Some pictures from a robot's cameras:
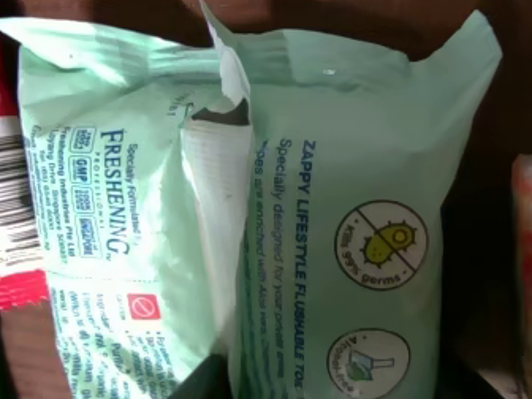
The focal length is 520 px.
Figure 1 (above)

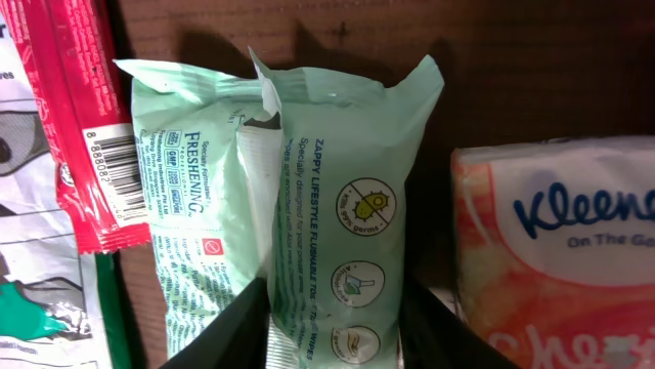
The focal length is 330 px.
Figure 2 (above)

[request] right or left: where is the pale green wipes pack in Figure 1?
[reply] left
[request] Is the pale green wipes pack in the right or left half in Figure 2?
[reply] left
